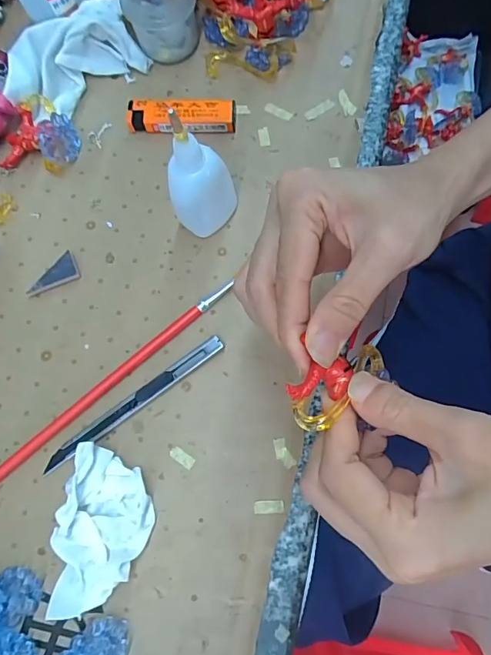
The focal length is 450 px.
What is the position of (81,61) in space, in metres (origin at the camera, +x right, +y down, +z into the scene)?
(-0.126, -0.207, 0.373)

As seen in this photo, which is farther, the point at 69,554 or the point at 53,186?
the point at 53,186

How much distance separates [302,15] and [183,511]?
389 mm

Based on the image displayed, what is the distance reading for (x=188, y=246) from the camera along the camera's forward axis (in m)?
0.332

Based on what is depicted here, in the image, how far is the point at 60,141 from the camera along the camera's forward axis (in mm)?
352

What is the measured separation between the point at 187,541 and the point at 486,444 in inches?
7.77

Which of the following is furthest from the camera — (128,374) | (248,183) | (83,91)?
(83,91)

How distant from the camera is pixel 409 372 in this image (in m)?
0.412

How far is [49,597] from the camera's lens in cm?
27.3

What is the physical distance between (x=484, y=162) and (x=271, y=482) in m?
0.221

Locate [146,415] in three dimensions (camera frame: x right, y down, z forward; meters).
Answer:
(-0.065, 0.059, 0.302)

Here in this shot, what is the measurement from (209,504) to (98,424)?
3.56 inches

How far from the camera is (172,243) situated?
33.4 cm

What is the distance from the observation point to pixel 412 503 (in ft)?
0.530

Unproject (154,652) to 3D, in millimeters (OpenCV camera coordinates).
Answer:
(-54, 195, 264)

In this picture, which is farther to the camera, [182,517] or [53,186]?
[53,186]

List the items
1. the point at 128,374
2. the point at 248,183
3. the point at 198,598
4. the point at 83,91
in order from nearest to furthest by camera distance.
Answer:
the point at 198,598
the point at 128,374
the point at 248,183
the point at 83,91

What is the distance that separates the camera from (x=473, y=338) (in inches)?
15.37

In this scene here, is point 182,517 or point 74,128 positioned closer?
point 182,517

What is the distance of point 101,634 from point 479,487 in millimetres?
235

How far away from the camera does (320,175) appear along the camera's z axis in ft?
0.650

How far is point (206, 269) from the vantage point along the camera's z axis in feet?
1.068

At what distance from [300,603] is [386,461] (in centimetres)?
13.2
